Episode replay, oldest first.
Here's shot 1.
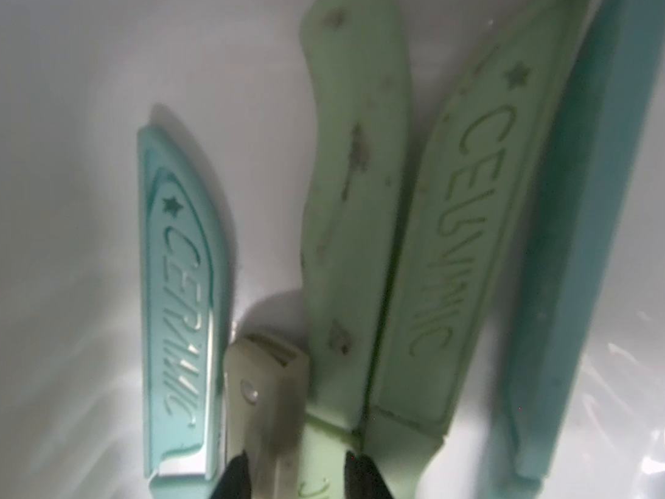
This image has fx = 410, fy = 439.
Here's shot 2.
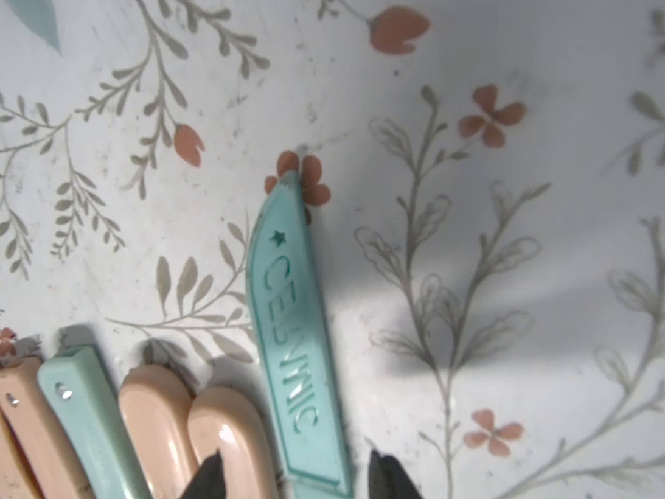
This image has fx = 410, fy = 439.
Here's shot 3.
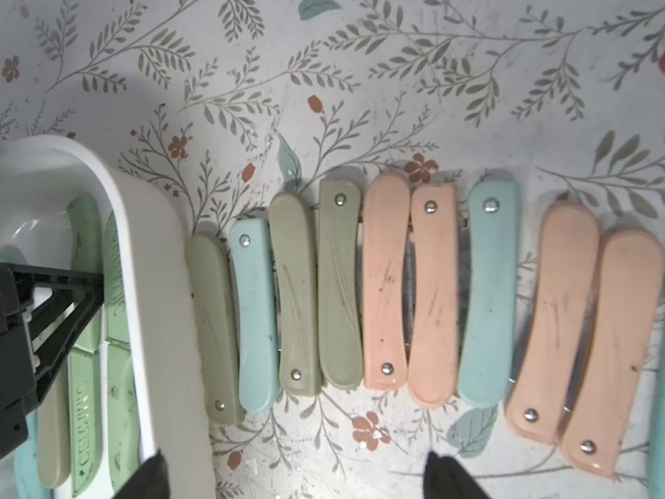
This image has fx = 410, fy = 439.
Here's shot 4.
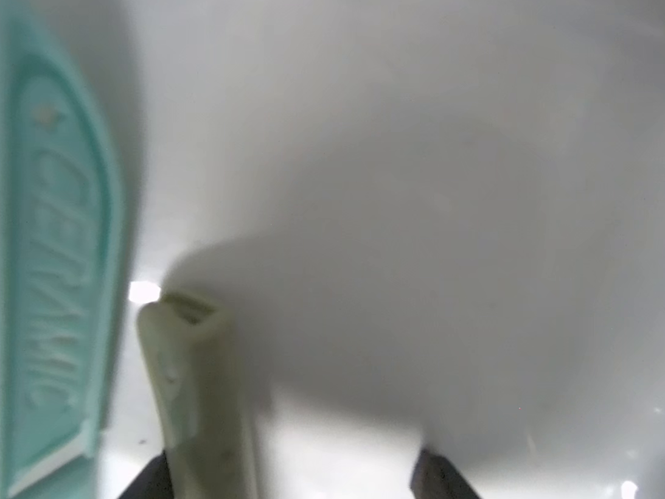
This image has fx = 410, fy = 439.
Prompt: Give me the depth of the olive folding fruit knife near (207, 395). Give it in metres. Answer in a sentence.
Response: I'd say 0.075 m.

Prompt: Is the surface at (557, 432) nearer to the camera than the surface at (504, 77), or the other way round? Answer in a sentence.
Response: The surface at (504, 77) is closest.

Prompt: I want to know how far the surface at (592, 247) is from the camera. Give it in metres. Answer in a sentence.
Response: I'd say 0.076 m.

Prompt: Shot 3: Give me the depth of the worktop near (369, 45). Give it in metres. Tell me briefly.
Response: About 0.212 m.

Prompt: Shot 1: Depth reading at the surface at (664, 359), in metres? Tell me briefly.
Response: Close to 0.095 m.

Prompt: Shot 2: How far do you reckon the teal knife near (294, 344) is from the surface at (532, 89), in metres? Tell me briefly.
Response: ~0.079 m

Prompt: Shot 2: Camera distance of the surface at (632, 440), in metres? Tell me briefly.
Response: Looks like 0.105 m.

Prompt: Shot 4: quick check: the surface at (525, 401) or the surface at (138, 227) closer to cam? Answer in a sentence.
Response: I'd say the surface at (138, 227).

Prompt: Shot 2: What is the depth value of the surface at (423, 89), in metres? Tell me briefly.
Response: 0.091 m or so.

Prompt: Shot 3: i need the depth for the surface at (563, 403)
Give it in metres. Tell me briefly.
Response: Close to 0.187 m.

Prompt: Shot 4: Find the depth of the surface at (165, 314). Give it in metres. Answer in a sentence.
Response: The camera is 0.073 m from the surface at (165, 314).

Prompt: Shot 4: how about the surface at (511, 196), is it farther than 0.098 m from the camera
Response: No.

